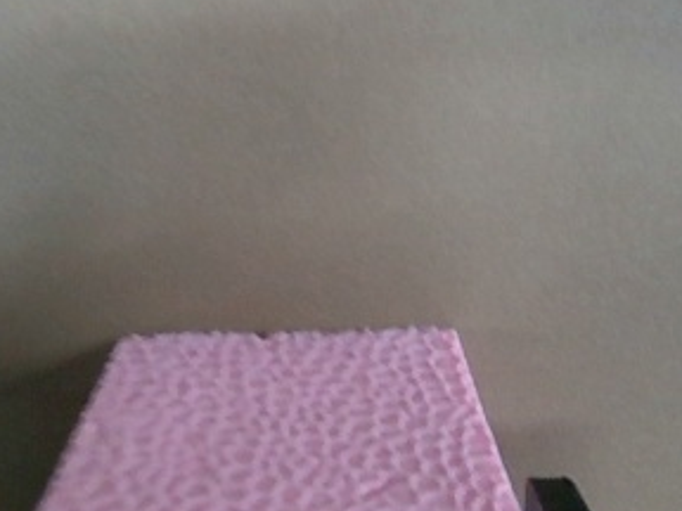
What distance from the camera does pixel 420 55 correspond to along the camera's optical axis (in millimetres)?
153

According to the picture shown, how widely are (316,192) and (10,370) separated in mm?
66

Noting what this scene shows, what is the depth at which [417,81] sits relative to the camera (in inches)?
6.06

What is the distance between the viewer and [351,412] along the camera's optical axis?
0.458 feet

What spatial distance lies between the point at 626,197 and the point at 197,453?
0.281 feet

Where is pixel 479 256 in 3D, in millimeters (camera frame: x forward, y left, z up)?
(164, -25, 0)

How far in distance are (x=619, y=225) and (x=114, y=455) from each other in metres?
0.09

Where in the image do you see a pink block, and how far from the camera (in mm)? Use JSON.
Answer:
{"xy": [278, 471], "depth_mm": 125}

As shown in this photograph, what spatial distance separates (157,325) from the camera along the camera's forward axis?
0.17 metres

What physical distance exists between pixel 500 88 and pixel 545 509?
0.07 meters

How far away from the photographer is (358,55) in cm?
15.2

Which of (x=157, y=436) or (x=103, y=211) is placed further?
(x=103, y=211)

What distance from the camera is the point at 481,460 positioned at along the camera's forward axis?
0.418 ft

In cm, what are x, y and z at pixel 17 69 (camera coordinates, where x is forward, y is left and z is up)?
(15.2, 5.5, 3.2)

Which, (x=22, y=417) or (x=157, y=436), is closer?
(x=157, y=436)

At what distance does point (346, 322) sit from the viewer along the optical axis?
16.8 centimetres

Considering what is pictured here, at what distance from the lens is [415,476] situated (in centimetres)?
12.3
